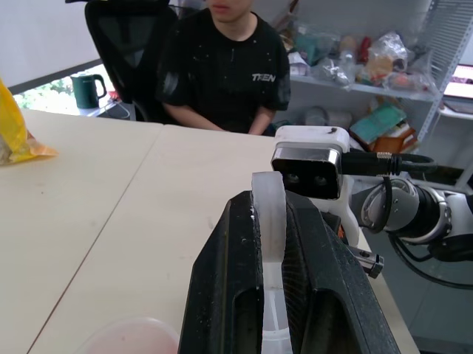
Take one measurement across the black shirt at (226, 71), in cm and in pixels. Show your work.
Actual size ≈ 44.8 cm
Opposite edges: (162, 60), (289, 82)
Apparent size = √((289 − 162)² + (82 − 60)²) = 129 px
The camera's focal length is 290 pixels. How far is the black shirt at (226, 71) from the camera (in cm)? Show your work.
Depth = focal length × actual size / apparent size = 290 × 44.8 / 129 = 100.7 cm
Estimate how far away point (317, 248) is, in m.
0.07
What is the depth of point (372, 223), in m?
0.28
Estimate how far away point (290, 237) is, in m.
0.08
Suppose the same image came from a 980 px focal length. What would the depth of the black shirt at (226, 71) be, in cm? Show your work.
Depth = focal length × actual size / apparent size = 980 × 44.8 / 129 = 340.3 cm
